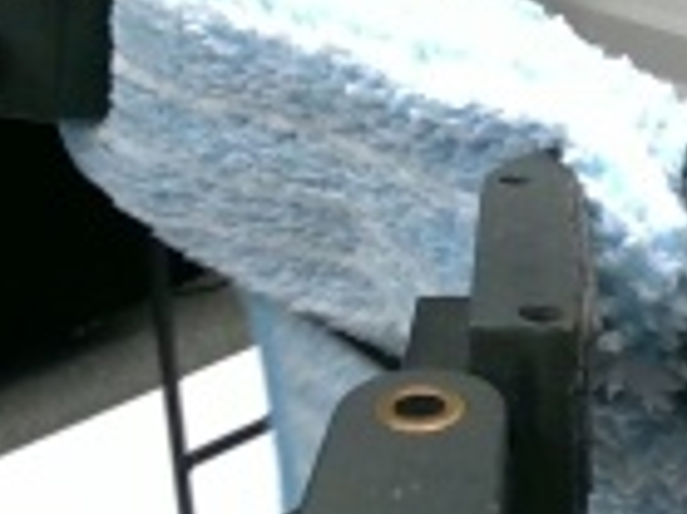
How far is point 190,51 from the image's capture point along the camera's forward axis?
16.8 centimetres

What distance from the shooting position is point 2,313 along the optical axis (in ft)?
5.53

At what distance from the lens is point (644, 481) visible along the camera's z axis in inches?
3.93

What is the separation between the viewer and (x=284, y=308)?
168mm

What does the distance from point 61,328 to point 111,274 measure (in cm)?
10.8

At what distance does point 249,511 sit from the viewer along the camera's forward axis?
1.805ft

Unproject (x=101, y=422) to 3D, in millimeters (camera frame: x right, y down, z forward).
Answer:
(-126, 88, 618)

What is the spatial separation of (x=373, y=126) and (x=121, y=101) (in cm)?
6.5

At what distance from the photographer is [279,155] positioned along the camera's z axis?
0.517 ft

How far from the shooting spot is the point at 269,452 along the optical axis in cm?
60.1

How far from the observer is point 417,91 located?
0.12 meters

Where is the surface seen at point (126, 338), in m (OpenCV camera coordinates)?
(-0.342, 0.129, 1.854)

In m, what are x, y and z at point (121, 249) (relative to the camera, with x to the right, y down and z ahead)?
(-0.335, -0.015, 1.761)

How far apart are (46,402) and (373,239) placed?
1641mm

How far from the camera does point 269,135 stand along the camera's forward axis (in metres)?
0.16

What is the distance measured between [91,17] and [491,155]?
8.9 centimetres
